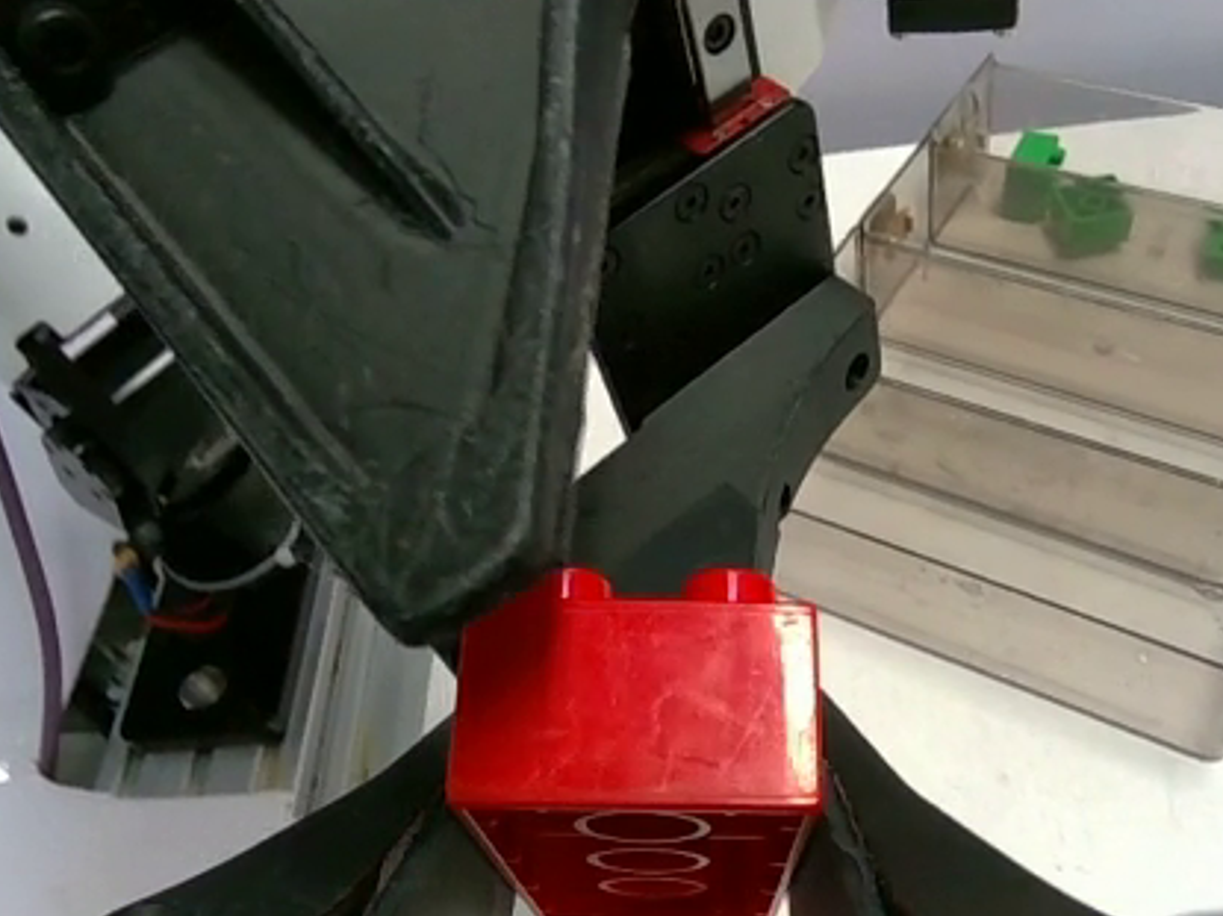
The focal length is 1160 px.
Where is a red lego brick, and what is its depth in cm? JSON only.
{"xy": [635, 746], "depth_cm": 9.7}
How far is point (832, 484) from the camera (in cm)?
52.5
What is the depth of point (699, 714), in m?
0.098
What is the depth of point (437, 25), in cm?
10.9
